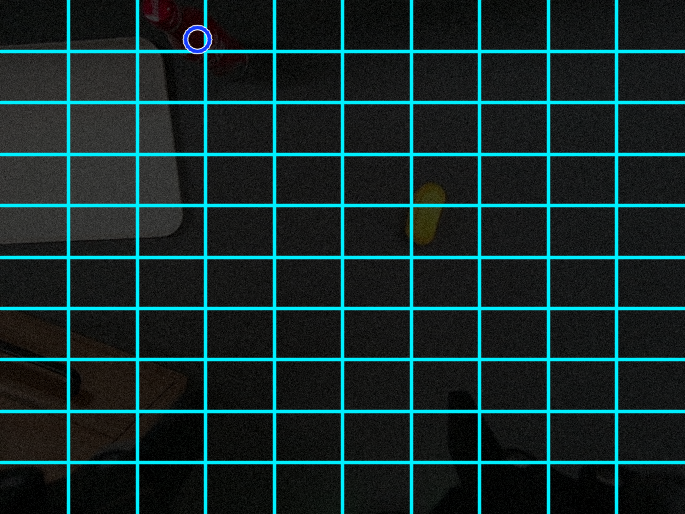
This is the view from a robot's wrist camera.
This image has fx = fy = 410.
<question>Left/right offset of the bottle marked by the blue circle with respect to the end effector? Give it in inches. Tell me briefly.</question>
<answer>About 5.6 inches to the left, I think.</answer>
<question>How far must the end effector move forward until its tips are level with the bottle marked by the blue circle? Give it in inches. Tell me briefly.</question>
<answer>Around 11.4 inches to go.</answer>
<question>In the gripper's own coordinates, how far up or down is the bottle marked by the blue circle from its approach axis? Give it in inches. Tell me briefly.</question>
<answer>Target offset 9.4 inches up.</answer>
